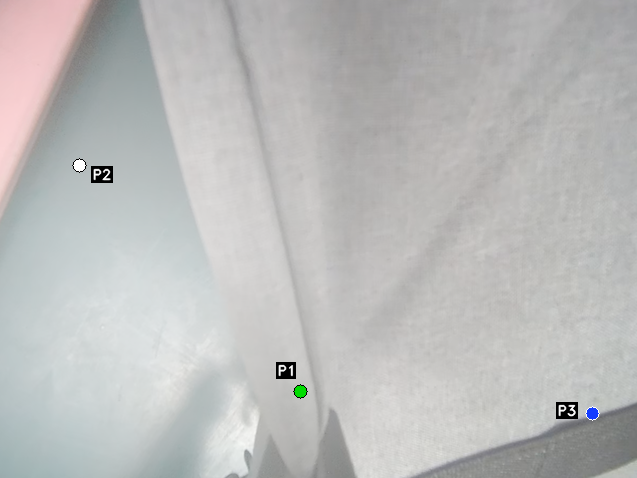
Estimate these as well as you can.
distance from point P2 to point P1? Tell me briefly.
Roughly 100 mm.

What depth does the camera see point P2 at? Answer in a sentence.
The depth is 116 mm.

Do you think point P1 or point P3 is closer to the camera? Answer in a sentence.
I'd say point P1.

